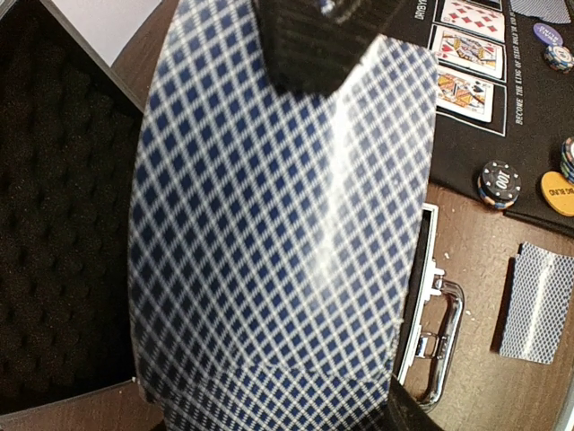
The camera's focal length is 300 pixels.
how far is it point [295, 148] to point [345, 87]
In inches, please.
0.7 in
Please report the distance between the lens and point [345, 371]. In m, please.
0.063 m
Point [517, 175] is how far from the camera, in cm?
21.1 cm
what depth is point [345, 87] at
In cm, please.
5.7 cm
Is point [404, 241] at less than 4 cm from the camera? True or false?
false
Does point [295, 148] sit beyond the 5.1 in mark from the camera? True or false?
false
